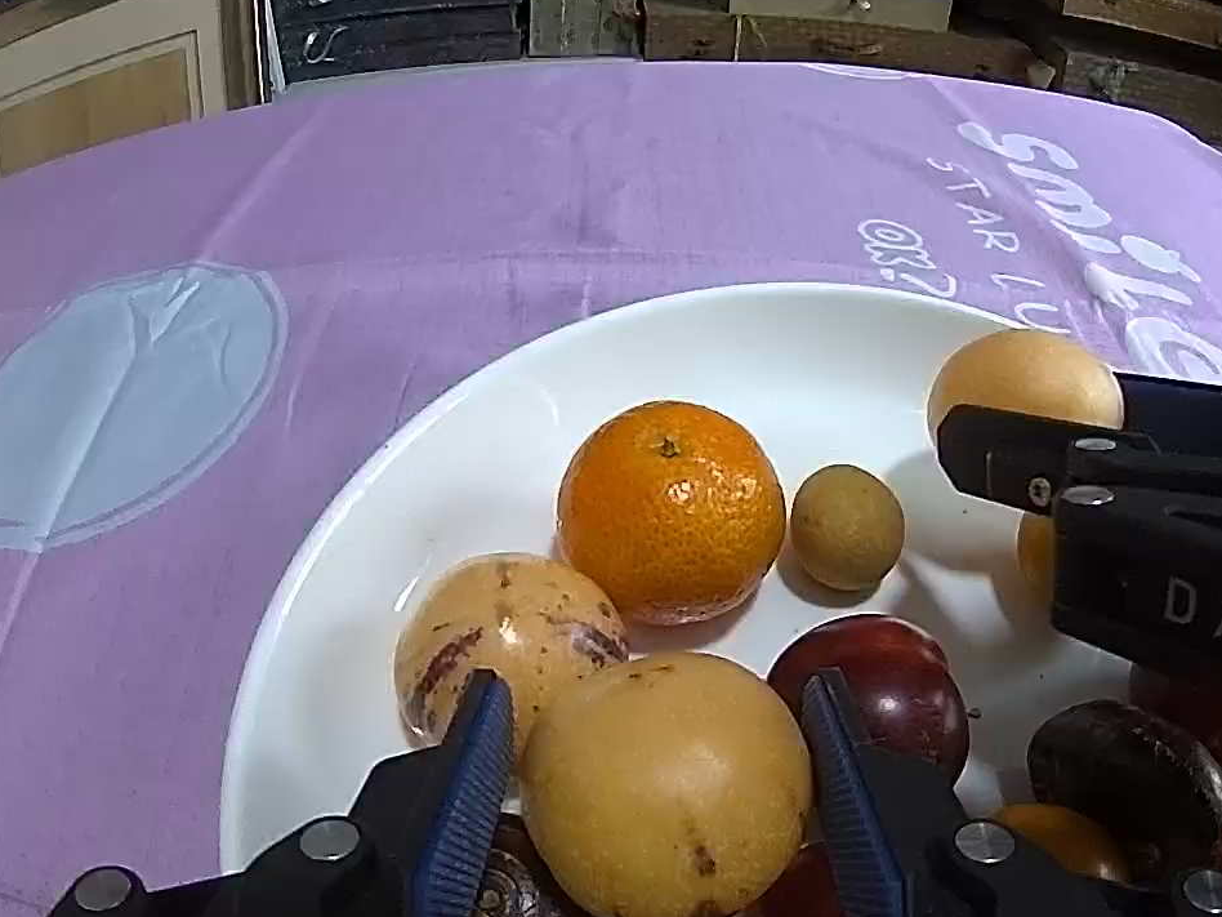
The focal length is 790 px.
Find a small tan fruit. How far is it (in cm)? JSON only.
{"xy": [843, 515], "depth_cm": 17.1}
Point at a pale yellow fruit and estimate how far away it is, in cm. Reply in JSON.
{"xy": [664, 778], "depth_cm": 9.6}
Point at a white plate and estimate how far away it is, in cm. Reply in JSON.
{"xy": [829, 370], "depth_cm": 21.5}
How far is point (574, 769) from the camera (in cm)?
10.1
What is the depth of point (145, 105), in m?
0.876
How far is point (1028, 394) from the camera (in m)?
0.154
